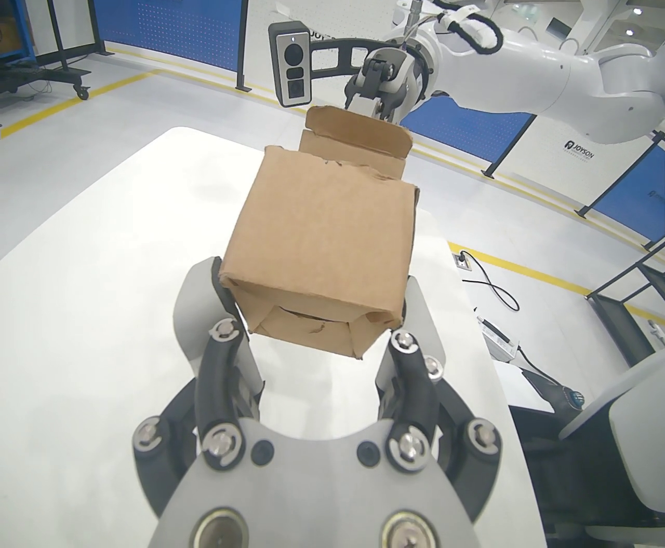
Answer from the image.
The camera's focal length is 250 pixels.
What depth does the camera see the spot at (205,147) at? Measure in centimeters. around 46.1 cm
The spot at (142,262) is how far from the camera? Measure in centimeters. around 27.4 cm
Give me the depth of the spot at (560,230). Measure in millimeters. around 2405 mm
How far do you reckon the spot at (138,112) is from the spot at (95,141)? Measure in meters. around 0.522 m
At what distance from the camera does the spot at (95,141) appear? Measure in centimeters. around 136.1 cm
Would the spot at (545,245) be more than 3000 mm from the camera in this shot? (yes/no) no
